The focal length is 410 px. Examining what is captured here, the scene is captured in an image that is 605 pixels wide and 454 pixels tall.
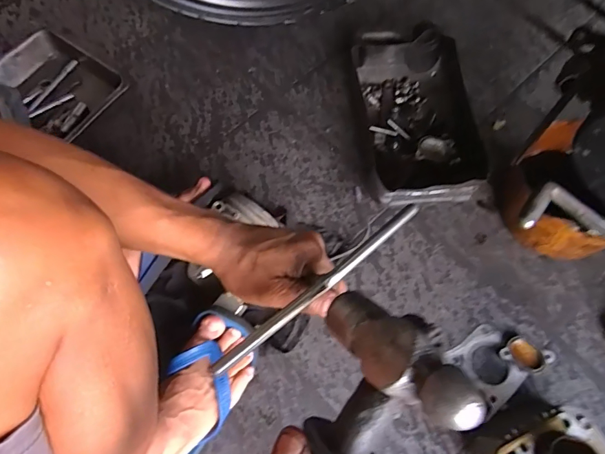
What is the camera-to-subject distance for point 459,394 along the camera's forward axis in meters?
0.185

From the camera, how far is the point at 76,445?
0.788ft

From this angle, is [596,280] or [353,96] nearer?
[596,280]

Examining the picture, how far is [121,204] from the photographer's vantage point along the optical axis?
31.9 centimetres

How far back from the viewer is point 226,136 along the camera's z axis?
28.48 inches

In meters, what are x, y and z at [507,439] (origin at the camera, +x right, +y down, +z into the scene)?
(0.238, 0.246, 0.474)

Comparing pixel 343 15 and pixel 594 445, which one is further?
pixel 343 15

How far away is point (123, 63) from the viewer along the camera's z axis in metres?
0.793

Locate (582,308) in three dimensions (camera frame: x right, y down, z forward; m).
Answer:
(0.402, 0.118, 0.588)

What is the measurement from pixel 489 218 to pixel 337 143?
277 millimetres

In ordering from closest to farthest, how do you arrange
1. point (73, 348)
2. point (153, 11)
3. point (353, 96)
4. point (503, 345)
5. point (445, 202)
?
point (73, 348)
point (503, 345)
point (445, 202)
point (353, 96)
point (153, 11)

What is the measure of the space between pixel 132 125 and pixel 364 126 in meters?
0.417

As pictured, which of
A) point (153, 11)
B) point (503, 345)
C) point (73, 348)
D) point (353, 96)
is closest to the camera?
point (73, 348)

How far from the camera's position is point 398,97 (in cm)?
72.6

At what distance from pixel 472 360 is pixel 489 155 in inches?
13.35

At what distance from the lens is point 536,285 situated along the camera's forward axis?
606 millimetres

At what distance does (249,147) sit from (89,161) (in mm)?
407

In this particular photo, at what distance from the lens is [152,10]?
84.3 centimetres

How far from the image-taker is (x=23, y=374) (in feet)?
0.656

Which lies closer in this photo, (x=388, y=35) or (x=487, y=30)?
(x=388, y=35)

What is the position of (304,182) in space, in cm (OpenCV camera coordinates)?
(0.4, -7.5, 68.6)

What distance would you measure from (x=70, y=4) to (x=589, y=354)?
1124 millimetres

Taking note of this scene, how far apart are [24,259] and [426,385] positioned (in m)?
0.193
